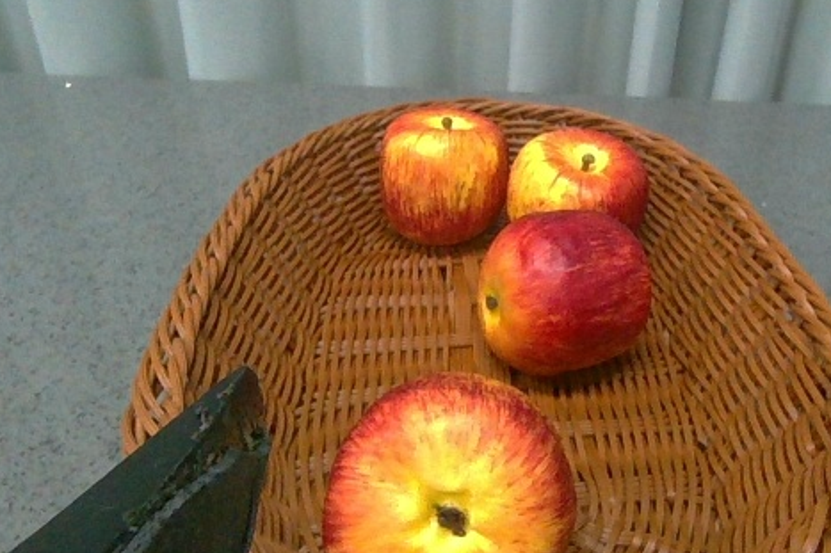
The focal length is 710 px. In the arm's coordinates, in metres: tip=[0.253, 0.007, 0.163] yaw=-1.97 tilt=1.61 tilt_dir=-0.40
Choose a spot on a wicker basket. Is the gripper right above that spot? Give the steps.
Wicker basket: at (726, 521)
Going straight down, the gripper lands: below the image
Error right in the image ≈ 0.078 m
Error up in the image ≈ 0.083 m
Image right, in the arm's axes = (cos(yaw), sin(yaw)) = (cos(-1.97), sin(-1.97)) = (-0.389, -0.921)
Image up, in the arm's axes = (-sin(yaw), cos(yaw)) = (0.921, -0.389)
Move = error right × image right + error up × image up = 0.078 × (-0.389, -0.921) + 0.083 × (0.921, -0.389) = (0.046, -0.104) m
New position = tip + move = (0.253, 0.007) + (0.046, -0.104) = (0.299, -0.097) m
Length of the move = √(0.046² + (-0.104)²) = 0.114 m
Lined up (within 0.02 m)? 0.114 ≥ 0.02, so no
